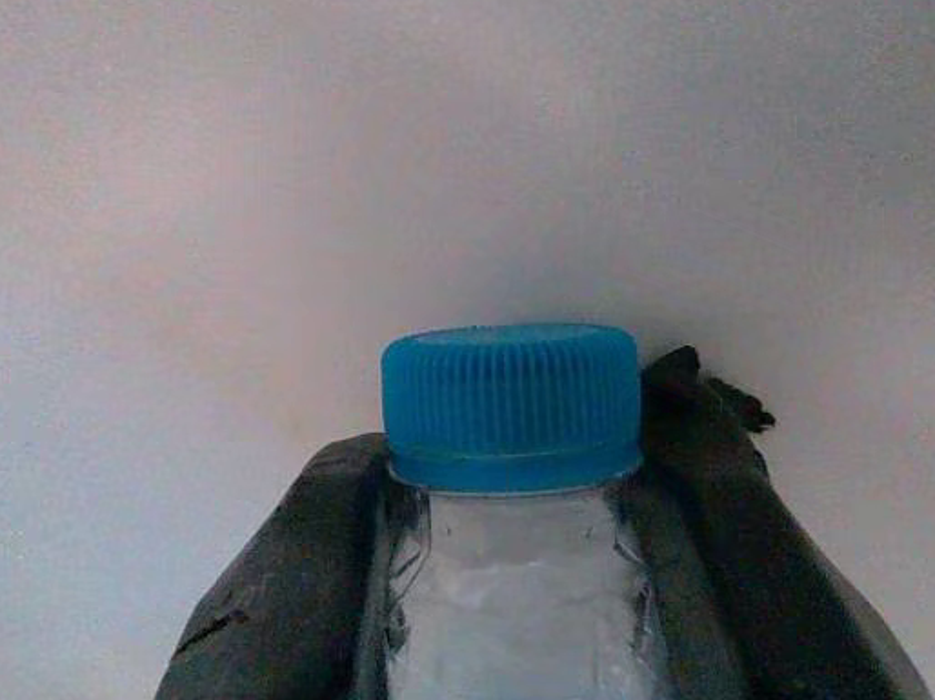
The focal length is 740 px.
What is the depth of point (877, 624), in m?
0.07
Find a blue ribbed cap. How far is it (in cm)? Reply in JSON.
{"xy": [512, 408], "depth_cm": 7.5}
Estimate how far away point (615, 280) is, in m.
0.10
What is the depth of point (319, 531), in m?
0.07
